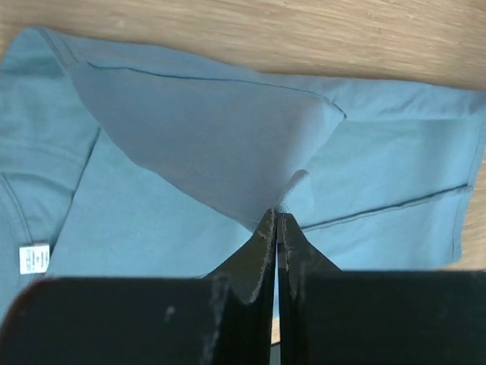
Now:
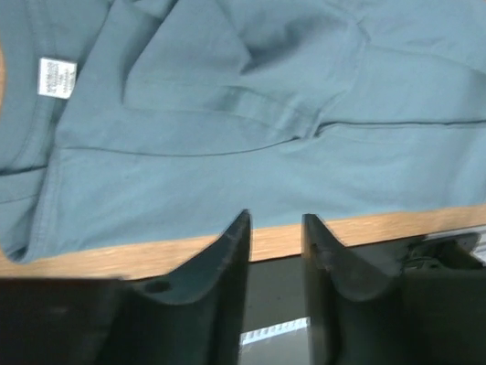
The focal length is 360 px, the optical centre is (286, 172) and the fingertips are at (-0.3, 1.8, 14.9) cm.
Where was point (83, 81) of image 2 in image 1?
[57, 255]
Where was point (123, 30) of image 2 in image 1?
[88, 211]
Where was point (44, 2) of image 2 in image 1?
[19, 203]
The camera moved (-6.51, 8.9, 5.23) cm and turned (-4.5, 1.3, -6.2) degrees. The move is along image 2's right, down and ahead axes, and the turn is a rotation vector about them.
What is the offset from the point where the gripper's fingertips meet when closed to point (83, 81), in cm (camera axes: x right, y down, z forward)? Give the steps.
Same point in image 1: (57, 255)
Lens distortion: small
Without the rotation = (57, 255) rotated by (4.5, -1.3, 6.2) degrees = (42, 201)
Shift in y = 201 - 81 = 120 px
Pixels from centre = 201 - 172 = 29 px
Depth = (focal length · move down - pixels from centre · move ahead) / shift = (360 · 8.9 - 29 · 5.23) / 120 = (3204 - 151.67) / 120 = 3052.33 / 120 = 25.4 cm
Right of the camera ≈ -14.5 cm
Down from the camera ≈ -6.4 cm
Offset = (right, down, depth) - fingertips = (-14.5, -6.4, 25.4) - (-0.3, 1.8, 14.9) = (-14.2, -8.2, 10.5) cm
Is that point where the fingertips would close? no
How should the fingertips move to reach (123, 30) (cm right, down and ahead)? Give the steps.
Same point in image 1: (88, 211)
Lens distortion: small
Without the rotation = (88, 211) rotated by (4.5, -1.3, 6.2) degrees = (76, 161)
Shift in y = 161 - 30 = 131 px
Pixels from centre = 161 - 172 = -11 px
Depth = (focal length · move down - pixels from centre · move ahead) / shift = (360 · 8.9 - (-11) · 5.23) / 131 = (3204 - (-57.53)) / 131 = 3261.53 / 131 = 24.9 cm
Right of the camera = (x - centre x) · depth / focal length = (123 - 286) · 24.9 / 360 = -11.3 cm
Down from the camera = (y - centre y) · depth / focal length = (30 - 172) · 24.9 / 360 = -9.8 cm
Offset = (right, down, depth) - fingertips = (-11.3, -9.8, 24.9) - (-0.3, 1.8, 14.9) = (-11.0, -11.6, 10.0) cm
Is that point where the fingertips would close? no
